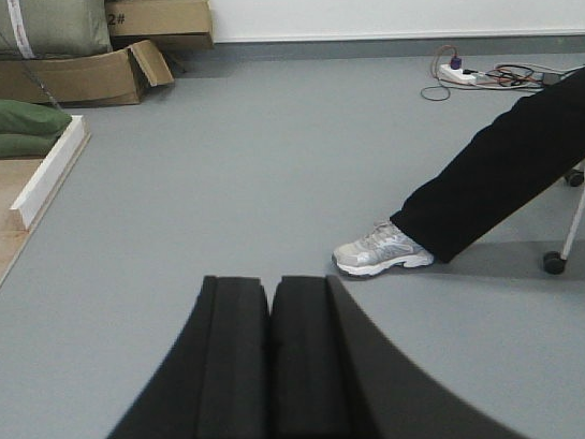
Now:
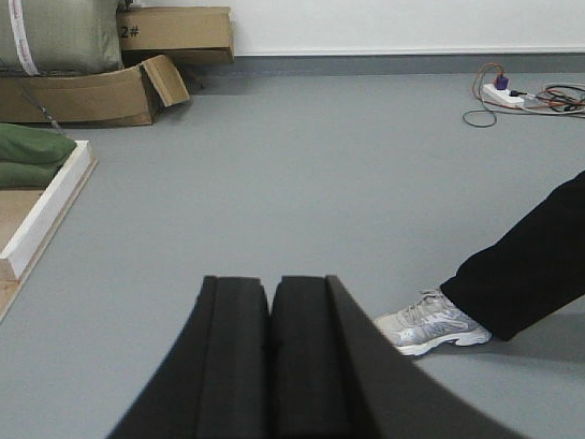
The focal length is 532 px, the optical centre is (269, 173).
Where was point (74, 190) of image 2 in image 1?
[72, 158]
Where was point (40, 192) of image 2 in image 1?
[40, 159]
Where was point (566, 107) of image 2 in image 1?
[512, 83]
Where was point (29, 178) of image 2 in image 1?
[30, 147]
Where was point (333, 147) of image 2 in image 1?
[304, 119]
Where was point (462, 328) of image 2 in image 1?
[408, 251]
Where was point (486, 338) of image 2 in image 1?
[429, 260]
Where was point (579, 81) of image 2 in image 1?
[525, 60]
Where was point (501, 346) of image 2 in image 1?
[442, 267]
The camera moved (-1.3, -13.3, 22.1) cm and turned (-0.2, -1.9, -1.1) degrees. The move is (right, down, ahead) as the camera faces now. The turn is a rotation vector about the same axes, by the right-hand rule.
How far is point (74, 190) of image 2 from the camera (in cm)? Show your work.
Same point in image 1: (72, 158)
Lens distortion: small
Corrected for the turn = (72, 158) rotated by (0.2, 1.9, 1.1) degrees = (92, 153)
Disparity in y = 153 − 190 = -37 px
Pixels from centre = 153 − 173 = -20 px
Depth = (focal length × move down − pixels from centre × move ahead) / disparity = (532 × (-13.3) − (-20) × 22.1) / (-37) = (-7075.6 − (-442)) / (-37) = -6633.6 / (-37) = 179.3 cm
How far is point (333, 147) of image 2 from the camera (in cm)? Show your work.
Same point in image 1: (304, 119)
Lens distortion: small
Corrected for the turn = (304, 119) rotated by (0.2, 1.9, 1.1) degrees = (323, 118)
Disparity in y = 118 − 147 = -29 px
Pixels from centre = 118 − 173 = -55 px
Depth = (focal length × move down − pixels from centre × move ahead) / disparity = (532 × (-13.3) − (-55) × 22.1) / (-29) = (-7075.6 − (-1215.5)) / (-29) = -5860.1 / (-29) = 202.1 cm
